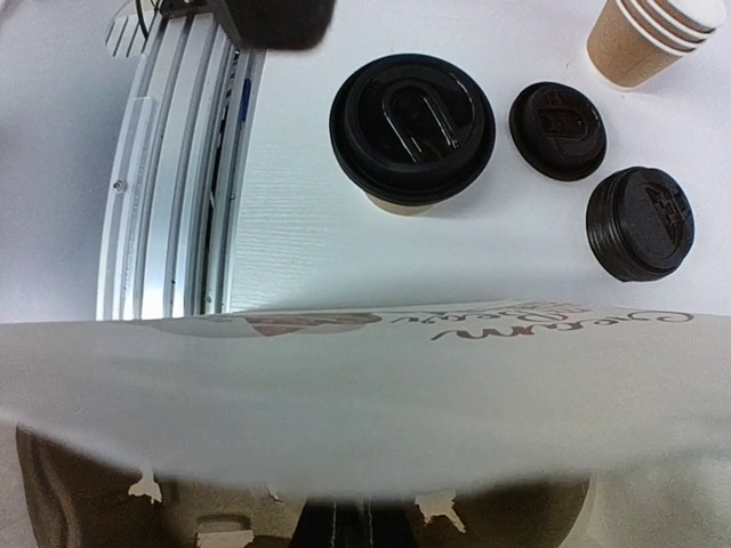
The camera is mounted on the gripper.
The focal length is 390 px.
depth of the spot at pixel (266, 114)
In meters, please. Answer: 0.299 m
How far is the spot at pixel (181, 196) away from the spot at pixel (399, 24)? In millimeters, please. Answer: 240 mm
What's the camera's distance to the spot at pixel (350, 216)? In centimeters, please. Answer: 28.8 cm
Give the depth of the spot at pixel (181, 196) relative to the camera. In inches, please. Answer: 11.4 in
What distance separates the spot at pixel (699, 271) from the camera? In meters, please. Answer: 0.269 m
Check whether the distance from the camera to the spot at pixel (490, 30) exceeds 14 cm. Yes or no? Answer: yes
